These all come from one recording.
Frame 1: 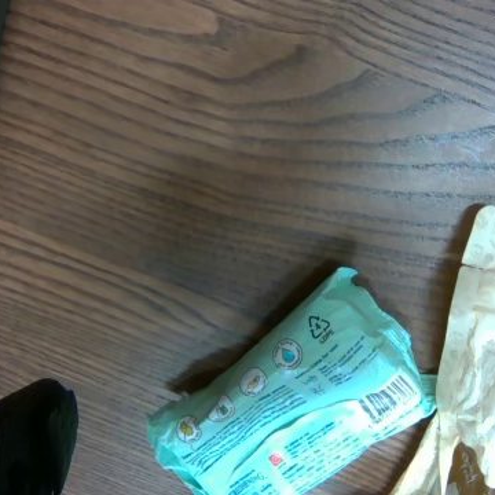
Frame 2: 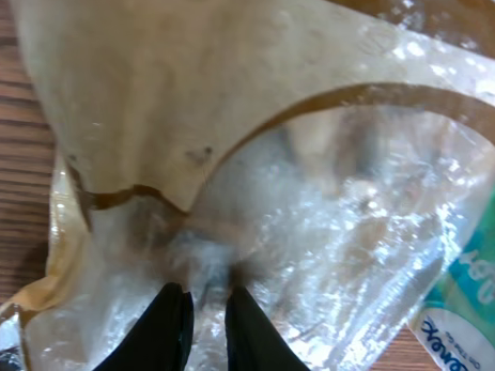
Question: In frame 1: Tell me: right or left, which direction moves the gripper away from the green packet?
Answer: left

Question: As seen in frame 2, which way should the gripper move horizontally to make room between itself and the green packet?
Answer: left

